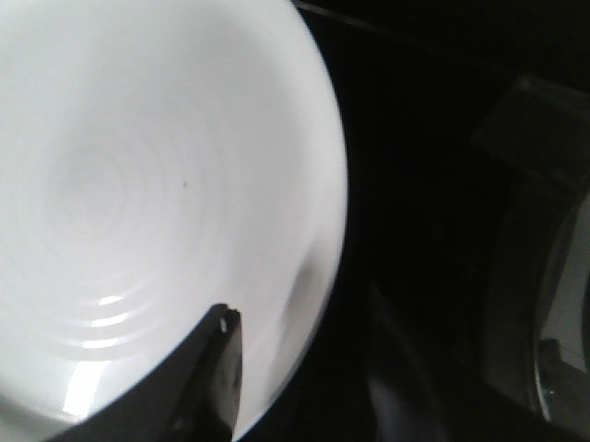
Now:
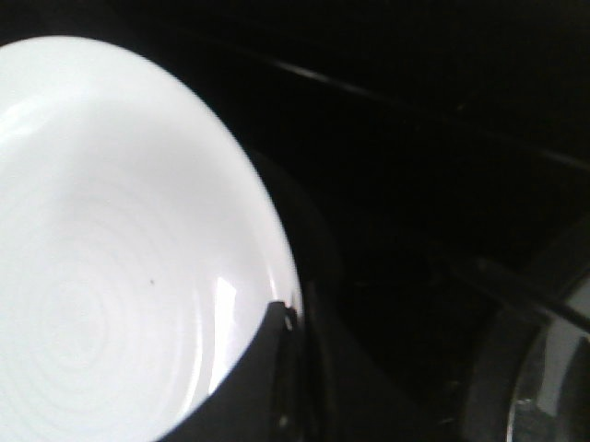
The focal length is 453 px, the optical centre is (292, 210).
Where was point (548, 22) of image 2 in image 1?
out of view
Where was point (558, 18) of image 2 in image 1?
out of view
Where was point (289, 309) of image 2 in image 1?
on the gripper
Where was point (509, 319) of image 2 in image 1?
[529, 190]
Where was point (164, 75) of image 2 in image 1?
out of view
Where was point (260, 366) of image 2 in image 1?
on the gripper
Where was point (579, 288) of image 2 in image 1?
out of view
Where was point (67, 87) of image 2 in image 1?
out of view
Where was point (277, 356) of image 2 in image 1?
on the gripper
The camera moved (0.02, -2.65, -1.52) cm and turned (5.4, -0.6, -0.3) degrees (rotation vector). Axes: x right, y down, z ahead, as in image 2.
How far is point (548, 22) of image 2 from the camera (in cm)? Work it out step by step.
Same point in image 1: out of view, so can't triangulate
Depth ≈ 15.9 cm
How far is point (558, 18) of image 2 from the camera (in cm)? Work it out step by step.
Same point in image 1: out of view, so can't triangulate
Depth ≈ 15.8 cm
